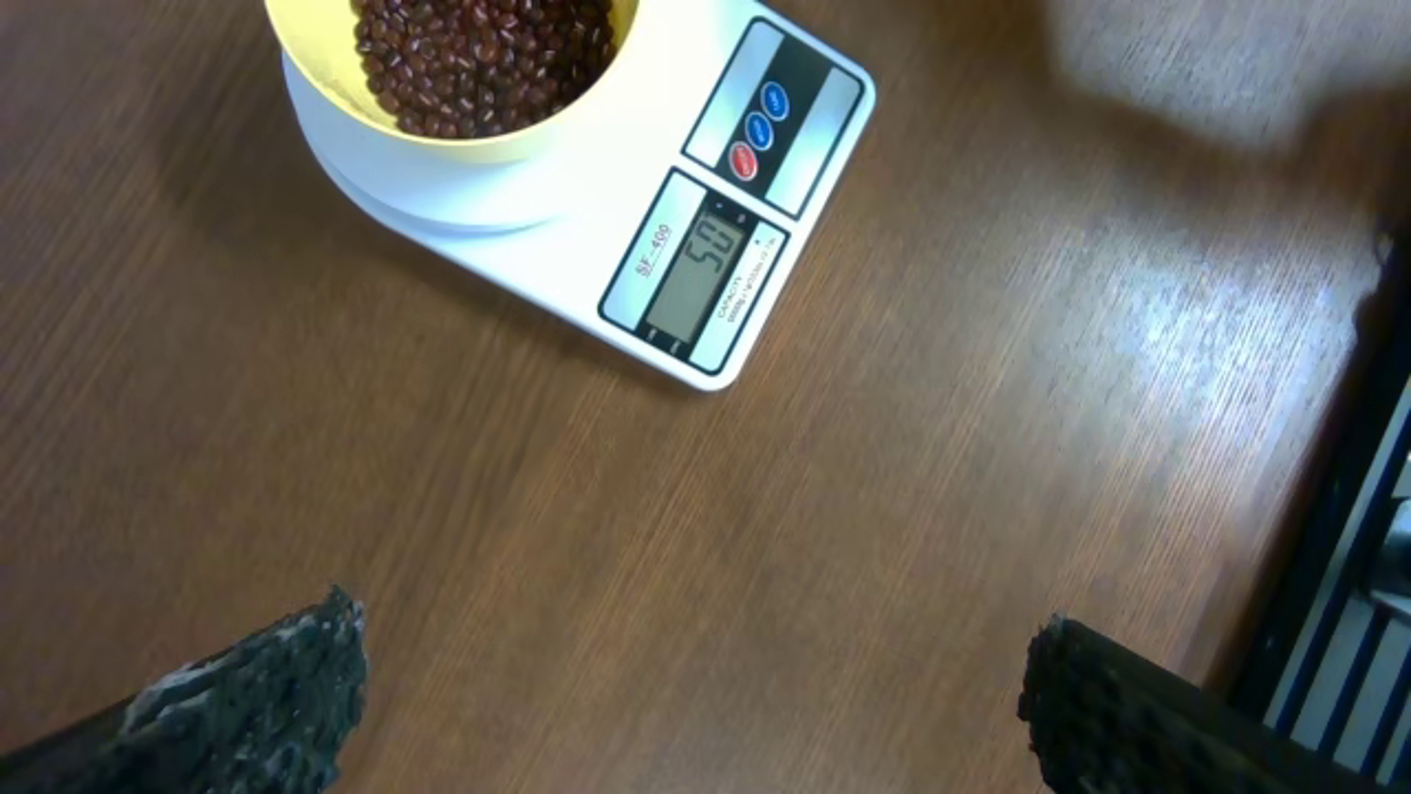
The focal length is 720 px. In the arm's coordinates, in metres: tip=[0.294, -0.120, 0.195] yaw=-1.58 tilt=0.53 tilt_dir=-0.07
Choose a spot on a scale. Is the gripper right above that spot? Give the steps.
Scale: at (662, 221)
Going straight down, the gripper lands at: (687, 516)
Error right in the image ≈ -0.012 m
Error up in the image ≈ 0.118 m
Image right, in the arm's axes = (cos(yaw), sin(yaw)) = (cos(-1.58), sin(-1.58)) = (-0.009, -1.000)
Image up, in the arm's axes = (-sin(yaw), cos(yaw)) = (1.000, -0.009)
Move = error right · image right + error up · image up = -0.012 · (-0.009, -1.000) + 0.118 · (1.000, -0.009) = (0.118, 0.011) m
New position = tip + move = (0.294, -0.120) + (0.118, 0.011) = (0.412, -0.109) m
Distance to move = √(0.118² + 0.011²) = 0.119 m
Lined up (within 0.02 m)? 0.119 ≥ 0.02, so no
